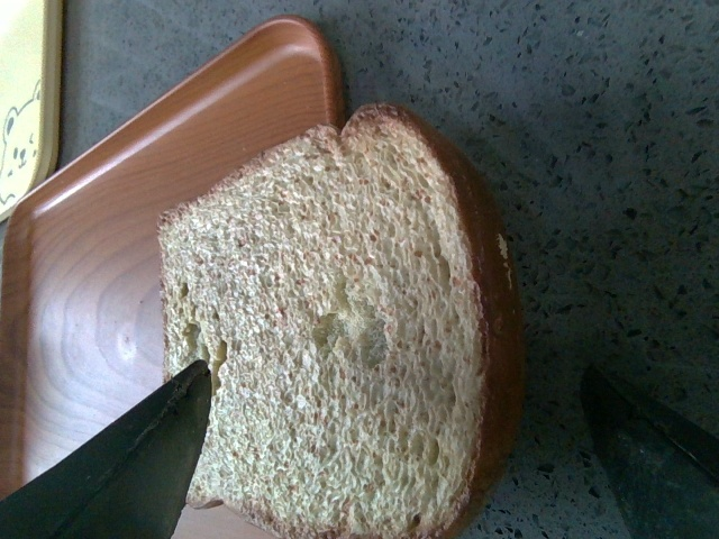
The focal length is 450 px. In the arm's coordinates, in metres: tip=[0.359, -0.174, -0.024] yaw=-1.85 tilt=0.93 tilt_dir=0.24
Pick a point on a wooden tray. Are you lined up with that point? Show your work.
Wooden tray: at (81, 320)
Spot straight below the gripper: (394, 375)
Offset right in the image ~ -0.224 m
Offset up in the image ~ 0.030 m
Image right, in the arm's axes = (cos(yaw), sin(yaw)) = (cos(-1.85), sin(-1.85)) = (-0.276, -0.961)
Image up, in the arm's axes = (-sin(yaw), cos(yaw)) = (0.961, -0.276)
Move = offset right * image right + offset up * image up = -0.224 * (-0.276, -0.961) + 0.030 * (0.961, -0.276) = (0.091, 0.207) m
Goal = tip + move = (0.359, -0.174) + (0.091, 0.207) = (0.450, 0.033) m
Length of the move = sqrt(0.091**2 + 0.207**2) = 0.226 m
Lined up (within 0.02 m)? 0.226 >= 0.02, so no
